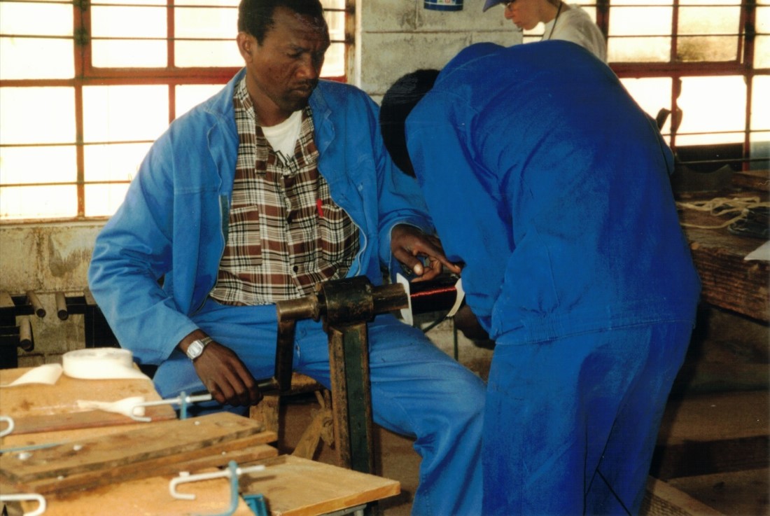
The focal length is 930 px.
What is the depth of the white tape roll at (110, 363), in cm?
182.2
